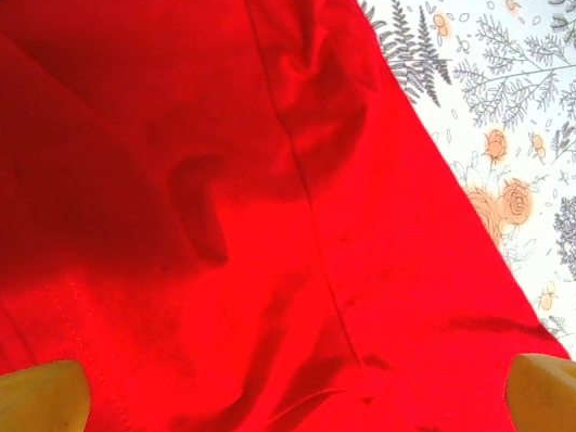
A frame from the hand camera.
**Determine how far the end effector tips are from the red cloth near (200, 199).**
9.0 cm away.

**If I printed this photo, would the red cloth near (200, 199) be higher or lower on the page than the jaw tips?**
The red cloth near (200, 199) is higher in the photo.

